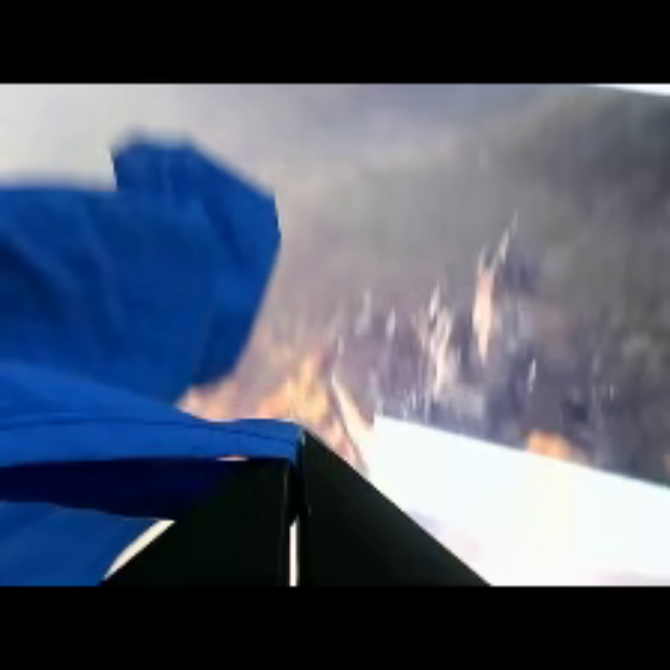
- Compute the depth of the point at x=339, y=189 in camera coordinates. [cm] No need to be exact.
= 76
